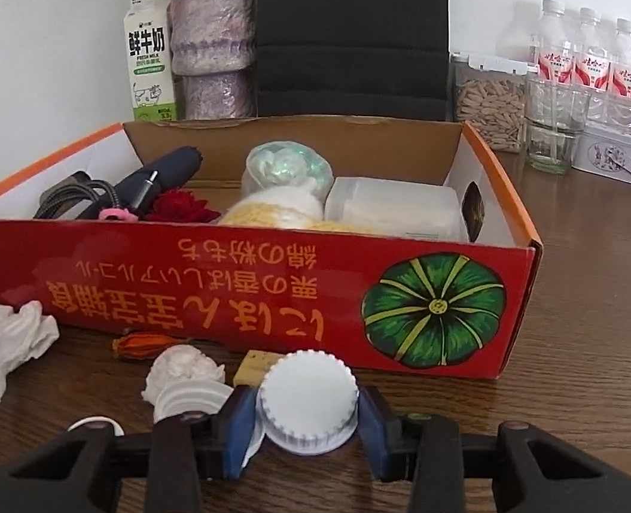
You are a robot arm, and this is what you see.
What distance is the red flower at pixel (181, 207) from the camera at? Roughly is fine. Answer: 0.30 meters
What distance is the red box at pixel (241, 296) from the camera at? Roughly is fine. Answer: 0.19 meters
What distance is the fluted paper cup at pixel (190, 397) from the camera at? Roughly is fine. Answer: 0.17 meters
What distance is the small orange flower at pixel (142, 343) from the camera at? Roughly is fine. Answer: 0.21 meters
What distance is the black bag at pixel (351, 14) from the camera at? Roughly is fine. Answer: 0.51 meters
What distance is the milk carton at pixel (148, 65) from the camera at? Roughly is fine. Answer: 0.61 meters
